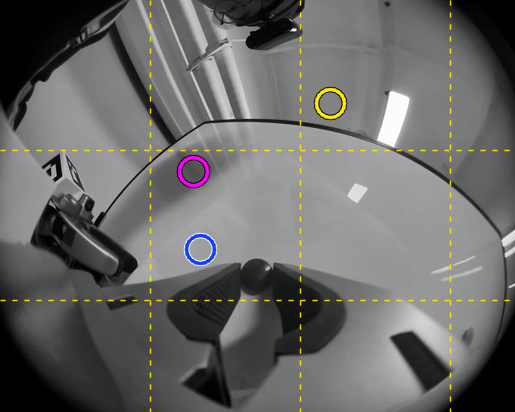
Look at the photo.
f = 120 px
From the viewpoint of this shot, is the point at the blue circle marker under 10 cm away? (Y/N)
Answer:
N.
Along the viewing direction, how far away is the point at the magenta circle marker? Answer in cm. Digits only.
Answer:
23.6
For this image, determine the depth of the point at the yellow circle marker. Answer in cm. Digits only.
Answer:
115.9
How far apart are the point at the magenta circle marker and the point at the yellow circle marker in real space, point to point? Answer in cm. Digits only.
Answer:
190.0
